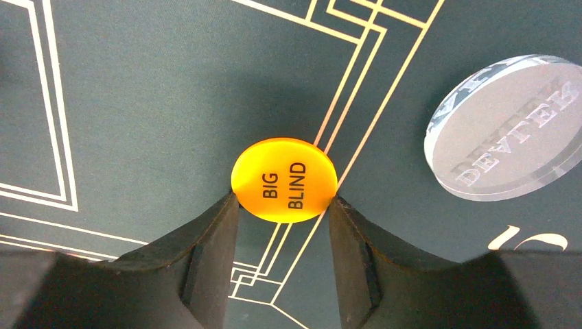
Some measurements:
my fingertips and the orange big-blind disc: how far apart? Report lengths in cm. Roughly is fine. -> 2
